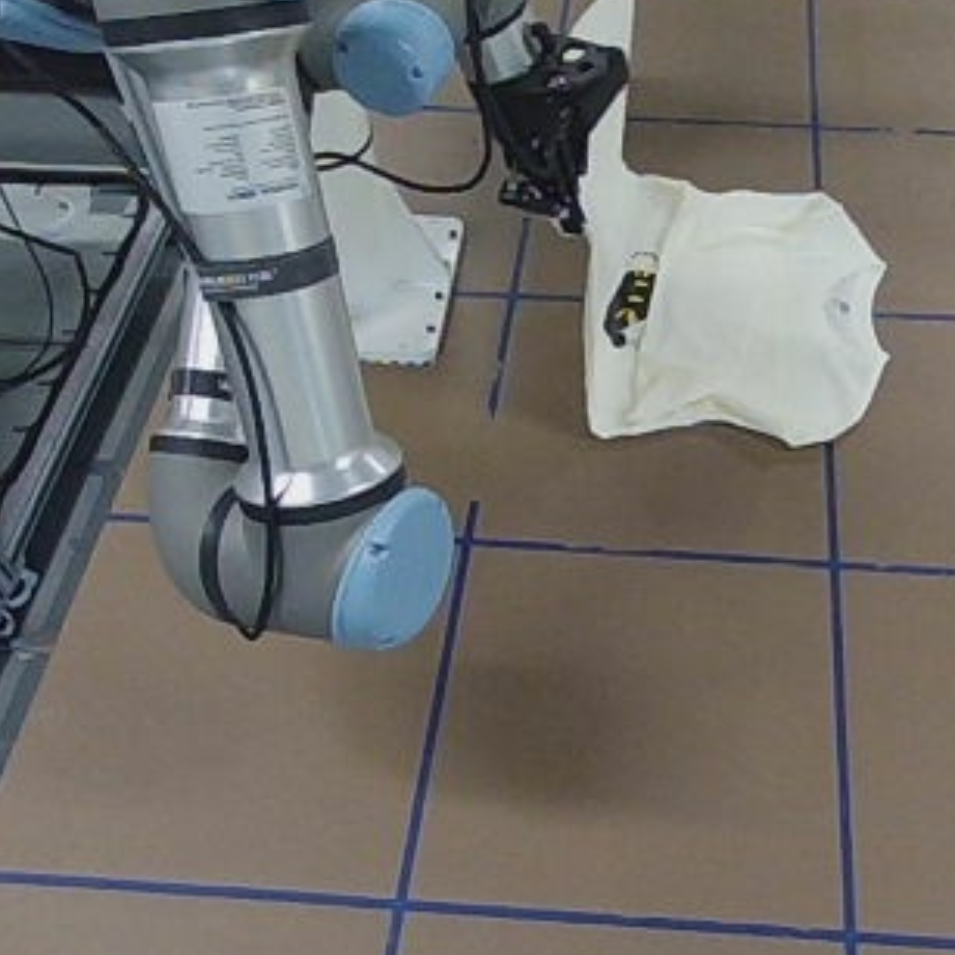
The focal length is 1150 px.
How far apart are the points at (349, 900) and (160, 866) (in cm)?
18.0
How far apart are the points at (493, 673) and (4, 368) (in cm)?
181.6
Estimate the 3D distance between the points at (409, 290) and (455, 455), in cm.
27.1
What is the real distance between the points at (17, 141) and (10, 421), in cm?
118.5
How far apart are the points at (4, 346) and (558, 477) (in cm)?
173.0
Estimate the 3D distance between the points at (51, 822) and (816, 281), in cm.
108.9
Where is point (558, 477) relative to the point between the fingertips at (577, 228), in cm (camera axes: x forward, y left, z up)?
20.0, 2.9, -22.2
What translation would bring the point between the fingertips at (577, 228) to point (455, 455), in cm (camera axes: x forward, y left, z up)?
21.7, 14.8, -19.5
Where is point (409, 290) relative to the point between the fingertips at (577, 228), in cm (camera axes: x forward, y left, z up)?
34.9, 22.6, 2.9
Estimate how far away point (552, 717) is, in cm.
113.0
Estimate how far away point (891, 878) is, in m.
1.04
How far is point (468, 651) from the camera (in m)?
1.18
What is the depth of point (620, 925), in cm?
101.3
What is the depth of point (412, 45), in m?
0.79
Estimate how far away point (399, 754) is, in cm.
110.9
